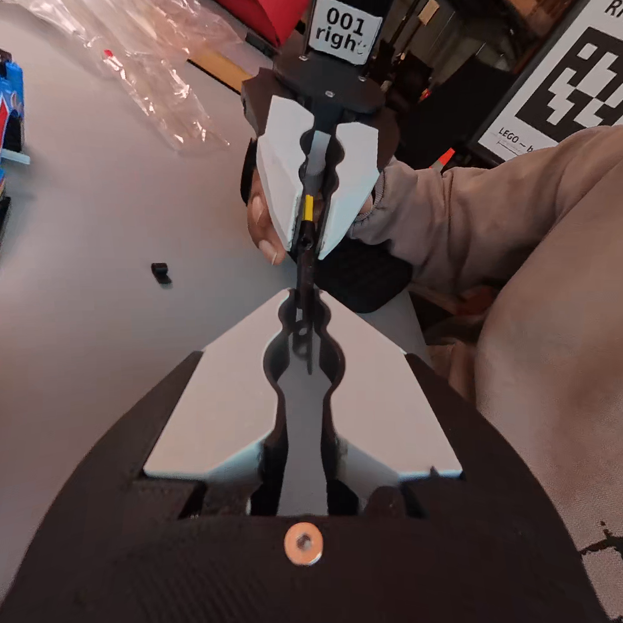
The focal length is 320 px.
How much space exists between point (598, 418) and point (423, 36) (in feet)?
20.923

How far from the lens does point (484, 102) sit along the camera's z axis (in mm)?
1077

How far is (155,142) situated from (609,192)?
405 millimetres

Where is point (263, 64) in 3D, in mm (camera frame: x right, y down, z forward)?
(-94, -474, 639)

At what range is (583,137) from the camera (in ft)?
1.072

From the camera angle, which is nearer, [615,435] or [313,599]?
[313,599]

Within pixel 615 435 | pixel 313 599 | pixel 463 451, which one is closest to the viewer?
pixel 313 599

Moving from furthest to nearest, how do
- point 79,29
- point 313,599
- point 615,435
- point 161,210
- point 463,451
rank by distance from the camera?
point 79,29 > point 161,210 > point 615,435 > point 463,451 > point 313,599

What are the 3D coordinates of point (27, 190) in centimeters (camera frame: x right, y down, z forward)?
(-17.5, -7.4, 19.9)

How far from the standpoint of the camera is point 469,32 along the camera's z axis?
4.956 metres

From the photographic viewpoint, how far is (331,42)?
210mm

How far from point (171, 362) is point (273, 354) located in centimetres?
10.5

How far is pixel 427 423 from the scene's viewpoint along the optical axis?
2.91 inches

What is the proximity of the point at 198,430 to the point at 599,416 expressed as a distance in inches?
10.01

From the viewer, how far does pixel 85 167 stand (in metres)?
0.239

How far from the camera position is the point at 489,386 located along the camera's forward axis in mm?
261

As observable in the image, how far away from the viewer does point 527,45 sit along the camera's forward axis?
4.953 meters

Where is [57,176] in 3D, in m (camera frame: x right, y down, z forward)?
(-0.173, -0.091, 0.219)

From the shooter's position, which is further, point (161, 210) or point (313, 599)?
point (161, 210)

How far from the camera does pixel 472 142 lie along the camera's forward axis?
0.721m

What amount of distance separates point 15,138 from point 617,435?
16.51 inches

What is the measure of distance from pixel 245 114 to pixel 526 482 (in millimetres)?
201

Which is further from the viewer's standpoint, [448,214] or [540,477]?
[448,214]
